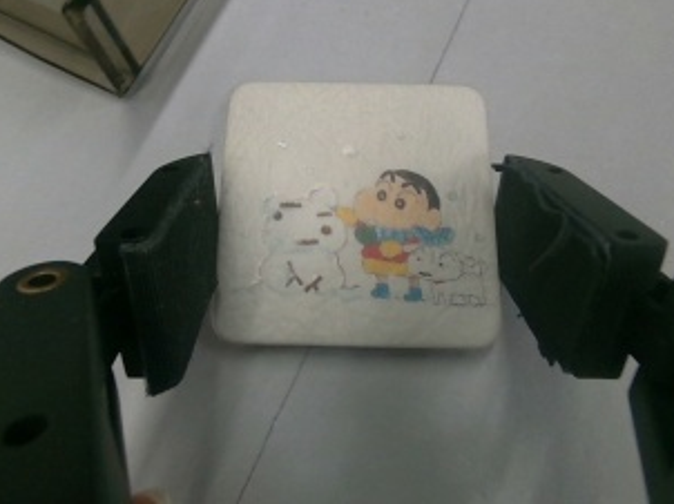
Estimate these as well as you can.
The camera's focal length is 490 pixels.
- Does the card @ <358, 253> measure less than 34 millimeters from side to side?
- No.
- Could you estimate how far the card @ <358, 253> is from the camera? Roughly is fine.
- 9 centimeters.
